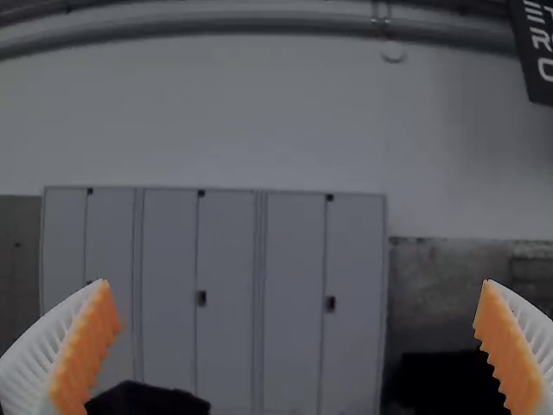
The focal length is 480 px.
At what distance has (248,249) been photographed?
360.8 centimetres

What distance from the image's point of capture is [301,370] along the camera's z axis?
354.2 centimetres

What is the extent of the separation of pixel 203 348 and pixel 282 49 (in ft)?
9.05

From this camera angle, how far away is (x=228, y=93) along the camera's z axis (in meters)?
4.15

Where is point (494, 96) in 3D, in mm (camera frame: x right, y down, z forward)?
(1951, -1208, 4317)

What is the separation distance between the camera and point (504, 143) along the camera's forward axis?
4266mm

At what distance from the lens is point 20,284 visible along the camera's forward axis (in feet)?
11.76

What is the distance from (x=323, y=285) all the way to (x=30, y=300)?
262.7 cm

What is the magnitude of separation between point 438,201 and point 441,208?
6.7 cm

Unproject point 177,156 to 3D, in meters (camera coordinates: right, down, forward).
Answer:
(-1.089, -0.519, 4.046)

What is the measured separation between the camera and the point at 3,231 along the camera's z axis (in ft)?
11.87

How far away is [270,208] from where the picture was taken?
3.63 metres

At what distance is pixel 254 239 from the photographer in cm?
361.5

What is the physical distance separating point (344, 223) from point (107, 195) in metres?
1.93

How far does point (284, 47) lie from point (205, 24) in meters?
0.82

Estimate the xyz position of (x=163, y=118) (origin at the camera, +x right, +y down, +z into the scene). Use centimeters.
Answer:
(-124.7, -87.8, 408.2)

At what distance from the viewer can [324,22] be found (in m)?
4.22

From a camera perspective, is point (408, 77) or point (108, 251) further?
point (408, 77)

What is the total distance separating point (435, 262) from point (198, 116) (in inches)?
98.48

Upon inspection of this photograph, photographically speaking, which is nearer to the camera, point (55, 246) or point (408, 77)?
point (55, 246)
